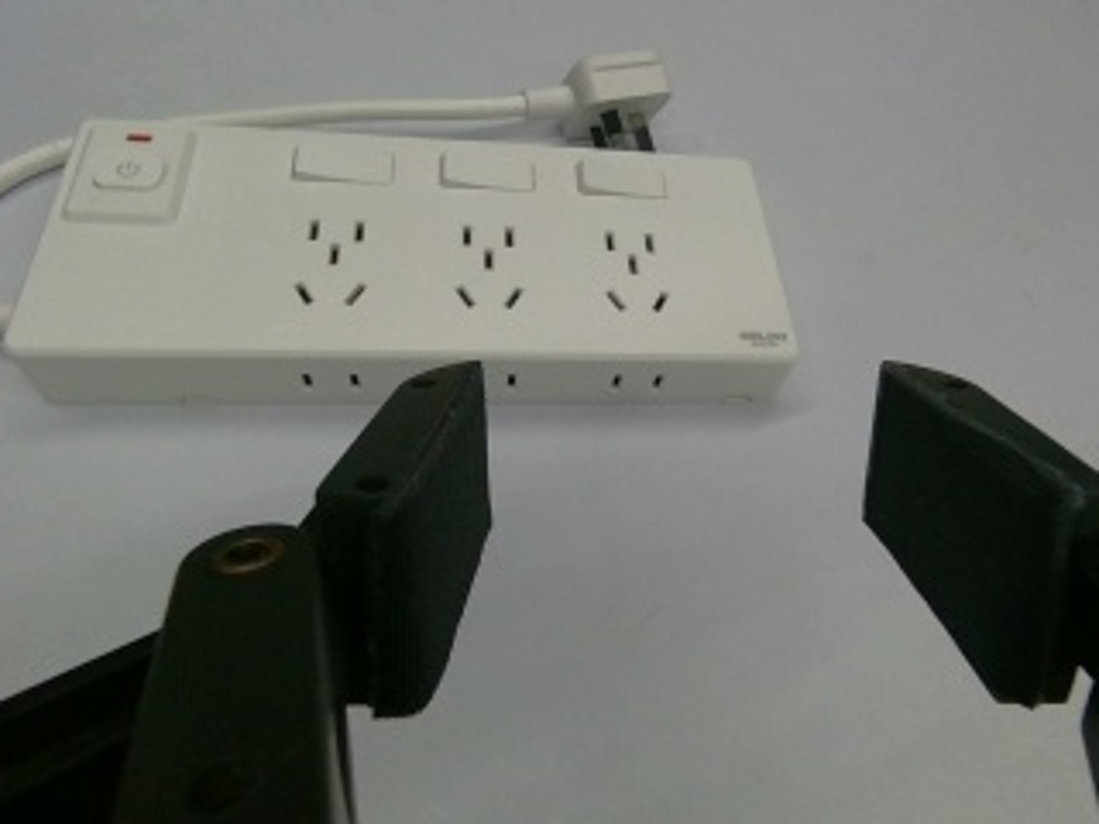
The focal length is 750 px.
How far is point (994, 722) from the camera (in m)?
0.20
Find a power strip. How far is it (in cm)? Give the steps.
Location: (276, 266)
Endpoints: (32, 260), (774, 260)
Span in the image = 774 − 32 = 742 px
Actual span ≈ 20.9 cm
Distance = focal length × actual span / span in the image = 750 × 20.9 / 742 = 21.1 cm
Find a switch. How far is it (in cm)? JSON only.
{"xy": [609, 180], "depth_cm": 24.4}
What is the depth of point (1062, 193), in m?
0.32
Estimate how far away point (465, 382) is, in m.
0.10
